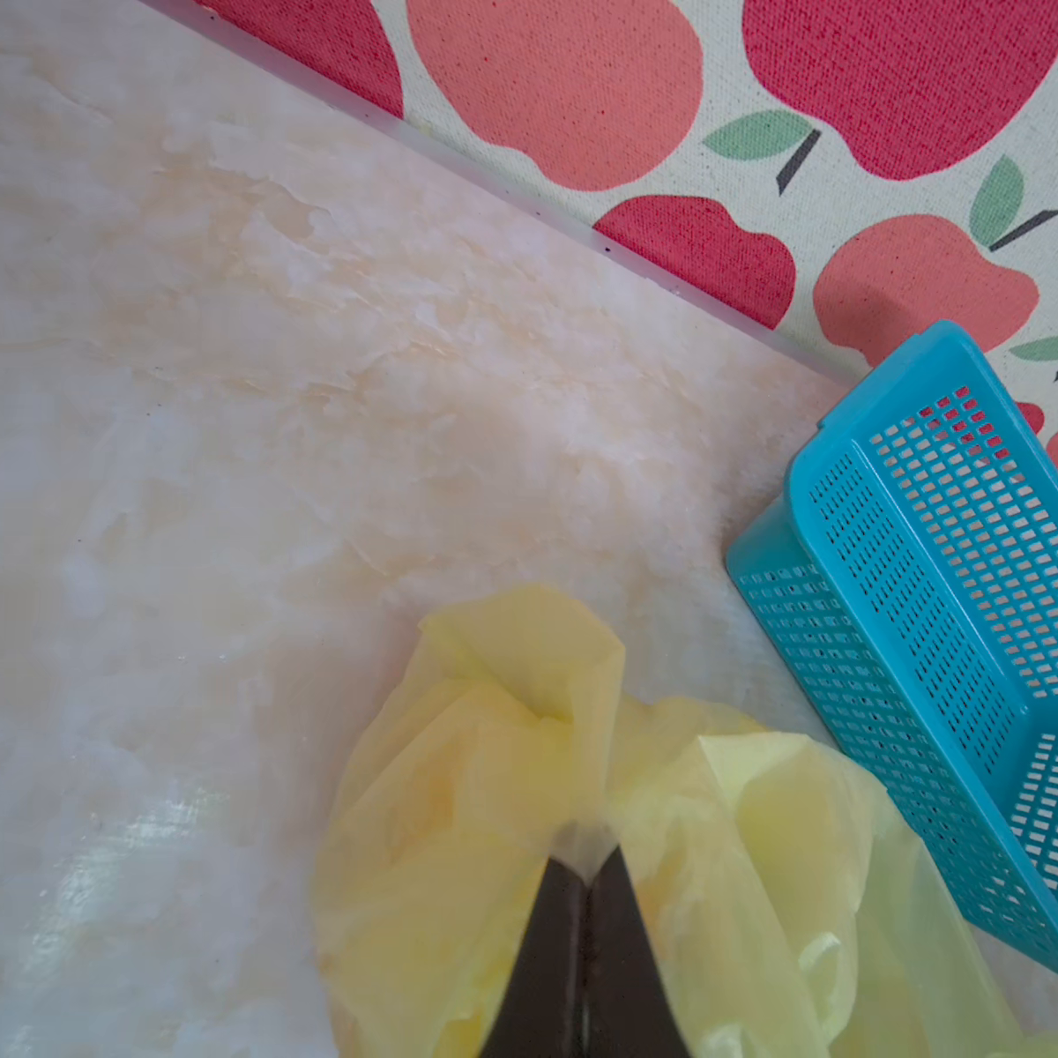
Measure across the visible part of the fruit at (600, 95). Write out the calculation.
Actual size: about 16.8 cm
Edge pixels: (445, 95), (700, 95)
Apparent size = 700 - 445 = 255 px
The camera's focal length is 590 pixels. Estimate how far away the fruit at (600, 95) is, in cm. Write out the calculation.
Distance = focal length * actual size / apparent size = 590 * 16.8 / 255 = 38.9 cm
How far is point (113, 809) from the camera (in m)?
0.230
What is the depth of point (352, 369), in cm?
32.4
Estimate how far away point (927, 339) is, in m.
0.408
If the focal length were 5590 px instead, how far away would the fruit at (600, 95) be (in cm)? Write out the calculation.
Distance = focal length * actual size / apparent size = 5590 * 16.8 / 255 = 368.3 cm
